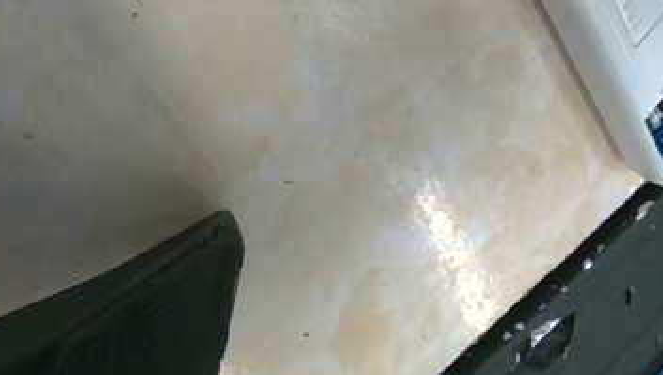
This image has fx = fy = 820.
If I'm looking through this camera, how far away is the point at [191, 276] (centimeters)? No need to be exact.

13 cm

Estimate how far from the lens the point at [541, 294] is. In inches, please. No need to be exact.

8 in

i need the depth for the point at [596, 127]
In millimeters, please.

202 mm

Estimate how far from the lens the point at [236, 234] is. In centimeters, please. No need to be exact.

15 cm

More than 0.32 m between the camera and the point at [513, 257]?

No

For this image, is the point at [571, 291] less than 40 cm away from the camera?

Yes

